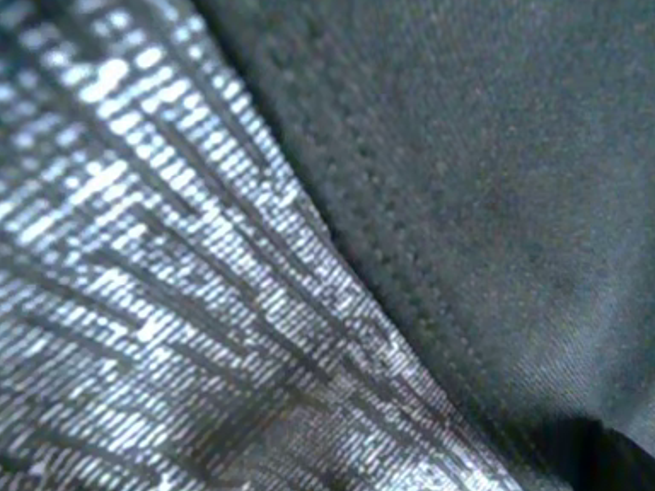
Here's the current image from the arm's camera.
Q: distance from camera to the spot at pixel 287,120? No need to be exact. Don't use digits.
A: Two inches
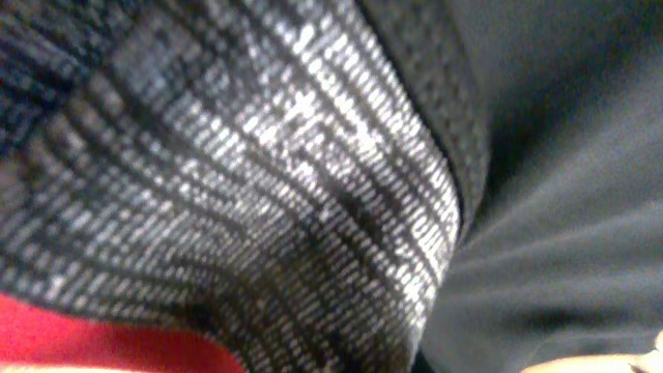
Q: distance from camera to the spot at pixel 337,316? No need to be exact. Don't use digits.
A: Three inches
